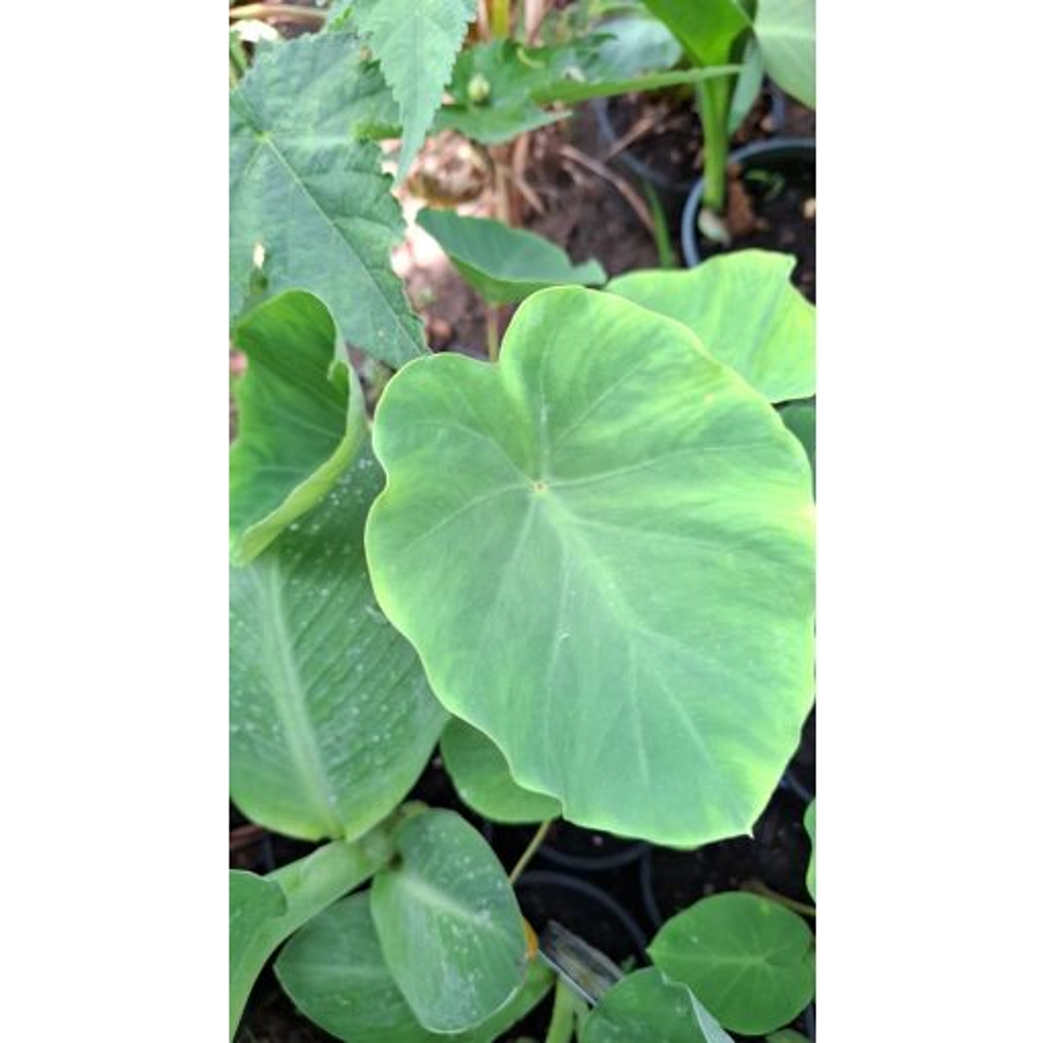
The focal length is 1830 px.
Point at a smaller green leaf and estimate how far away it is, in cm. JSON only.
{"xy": [289, 420], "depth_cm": 106.8}
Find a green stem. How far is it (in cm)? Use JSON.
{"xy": [714, 140], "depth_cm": 132.6}
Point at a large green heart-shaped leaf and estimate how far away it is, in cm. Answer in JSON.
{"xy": [604, 563], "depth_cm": 90.1}
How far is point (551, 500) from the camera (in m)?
0.91
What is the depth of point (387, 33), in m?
0.86
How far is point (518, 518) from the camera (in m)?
0.91
